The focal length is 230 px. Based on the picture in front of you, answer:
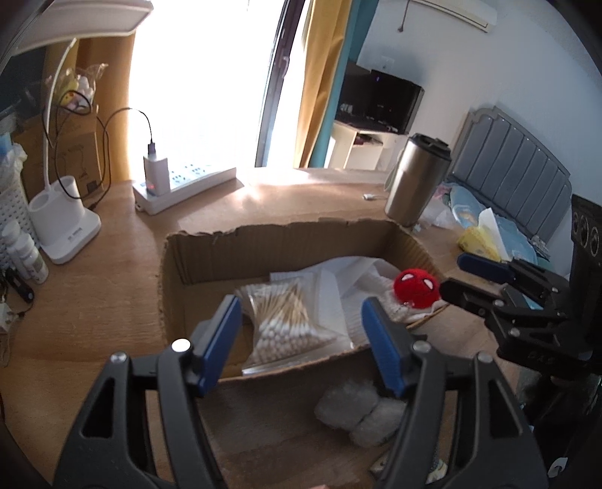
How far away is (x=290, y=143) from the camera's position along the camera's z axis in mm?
972

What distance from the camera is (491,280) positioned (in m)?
0.15

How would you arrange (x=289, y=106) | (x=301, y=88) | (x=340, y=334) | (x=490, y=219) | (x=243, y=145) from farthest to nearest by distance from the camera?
(x=243, y=145)
(x=289, y=106)
(x=301, y=88)
(x=490, y=219)
(x=340, y=334)

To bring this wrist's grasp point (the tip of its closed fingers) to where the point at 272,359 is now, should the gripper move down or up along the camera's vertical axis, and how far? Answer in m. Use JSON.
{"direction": "down", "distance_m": 0.052}

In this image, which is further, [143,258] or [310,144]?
[310,144]

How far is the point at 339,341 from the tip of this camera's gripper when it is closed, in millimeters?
72

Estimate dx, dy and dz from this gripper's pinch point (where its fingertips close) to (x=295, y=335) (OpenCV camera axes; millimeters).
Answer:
(-3, 36, 36)

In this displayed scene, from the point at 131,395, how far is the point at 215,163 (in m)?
0.41

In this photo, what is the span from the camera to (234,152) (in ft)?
3.97

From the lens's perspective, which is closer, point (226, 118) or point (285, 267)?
point (285, 267)

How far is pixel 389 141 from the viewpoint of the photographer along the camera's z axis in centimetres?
157.2

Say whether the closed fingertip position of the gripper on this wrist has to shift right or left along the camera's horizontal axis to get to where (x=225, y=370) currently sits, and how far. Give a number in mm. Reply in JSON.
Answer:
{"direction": "left", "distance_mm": 61}

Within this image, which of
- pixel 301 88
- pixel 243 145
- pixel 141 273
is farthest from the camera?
pixel 243 145

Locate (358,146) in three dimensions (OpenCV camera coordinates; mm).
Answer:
(356, -583, 1272)

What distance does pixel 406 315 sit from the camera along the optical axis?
0.20 meters

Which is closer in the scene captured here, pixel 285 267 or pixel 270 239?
pixel 270 239

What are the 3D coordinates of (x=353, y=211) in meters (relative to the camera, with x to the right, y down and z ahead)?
(0.096, -0.056, 0.403)

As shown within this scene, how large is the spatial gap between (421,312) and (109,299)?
0.32m

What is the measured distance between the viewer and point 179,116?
90.2 cm

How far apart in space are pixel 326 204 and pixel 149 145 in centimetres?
30.6

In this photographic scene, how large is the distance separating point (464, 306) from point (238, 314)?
0.476 feet

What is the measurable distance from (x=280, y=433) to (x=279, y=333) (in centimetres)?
8.8

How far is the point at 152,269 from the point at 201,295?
0.07m

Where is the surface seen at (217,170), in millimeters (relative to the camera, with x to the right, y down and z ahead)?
(-142, -125, 370)

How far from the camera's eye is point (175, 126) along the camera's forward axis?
0.93m

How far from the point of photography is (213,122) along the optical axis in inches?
40.34

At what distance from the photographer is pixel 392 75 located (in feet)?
4.45
